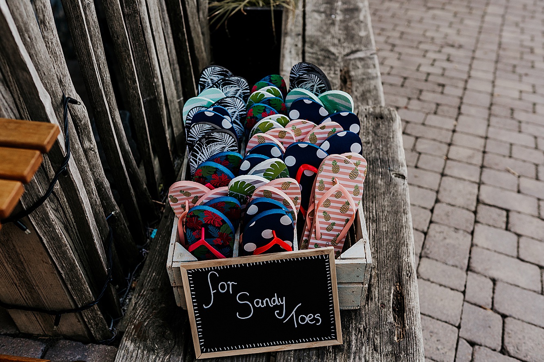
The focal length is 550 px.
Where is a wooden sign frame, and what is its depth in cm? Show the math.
Position in the image: (258, 261)
Endpoints: (187, 306), (337, 293)
Size in the image = sqrt((337 - 187)^2 + (306 - 293)^2) = 151 px
Real size: about 25.4 cm
Depth = focal length * real size / size in the image = 550 * 25.4 / 151 = 92.5 cm
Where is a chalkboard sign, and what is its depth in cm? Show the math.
Position in the image: (263, 303)
Endpoints: (187, 309), (336, 296)
Size in the image = sqrt((336 - 187)^2 + (309 - 296)^2) = 150 px
Real size: about 25.7 cm
Depth = focal length * real size / size in the image = 550 * 25.7 / 150 = 94.2 cm
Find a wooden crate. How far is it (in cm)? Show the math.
Position in the image: (344, 265)
Endpoints: (166, 263), (370, 265)
Size in the image = sqrt((370 - 166)^2 + (265 - 263)^2) = 204 px
Real size: about 35.5 cm
Depth = focal length * real size / size in the image = 550 * 35.5 / 204 = 95.7 cm
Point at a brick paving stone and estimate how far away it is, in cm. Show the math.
Position in the image: (508, 199)
Endpoints: (480, 192), (537, 208)
Size in the image = sqrt((537 - 480)^2 + (208 - 192)^2) = 59 px
Real size: about 20.4 cm
Depth = focal length * real size / size in the image = 550 * 20.4 / 59 = 190.2 cm
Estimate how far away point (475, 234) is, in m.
1.737
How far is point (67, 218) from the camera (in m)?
0.965
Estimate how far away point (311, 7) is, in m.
1.933
